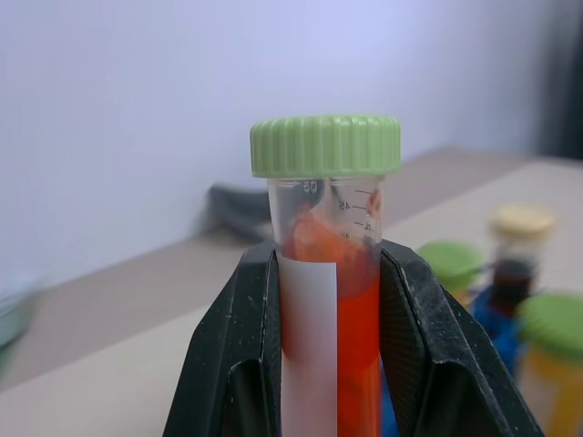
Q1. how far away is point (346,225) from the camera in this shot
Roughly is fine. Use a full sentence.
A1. In camera coordinates, point (346,225) has a depth of 7 centimeters.

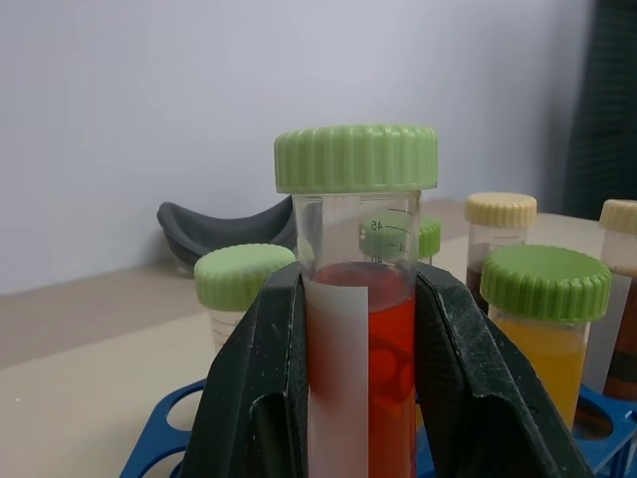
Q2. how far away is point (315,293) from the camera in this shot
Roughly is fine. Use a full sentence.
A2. In camera coordinates, point (315,293) has a depth of 8 centimeters.

